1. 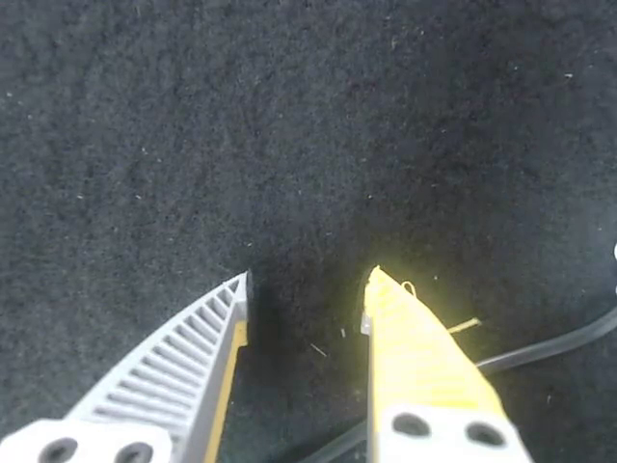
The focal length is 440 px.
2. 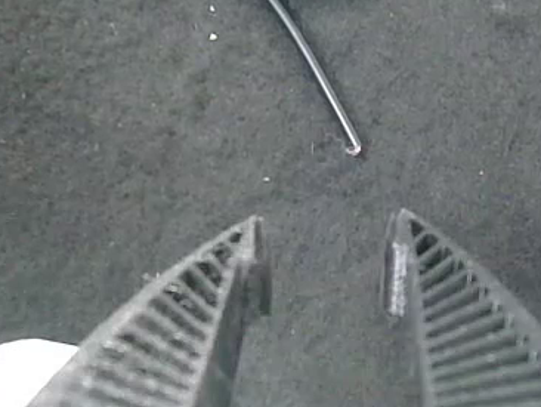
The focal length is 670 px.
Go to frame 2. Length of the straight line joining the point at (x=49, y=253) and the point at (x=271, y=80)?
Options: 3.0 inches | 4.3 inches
3.0 inches
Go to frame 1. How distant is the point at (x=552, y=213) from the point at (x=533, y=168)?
0.6 inches.
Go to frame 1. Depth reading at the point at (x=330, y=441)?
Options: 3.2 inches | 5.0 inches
5.0 inches
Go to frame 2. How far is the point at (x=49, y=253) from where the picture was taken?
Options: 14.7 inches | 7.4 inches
7.4 inches
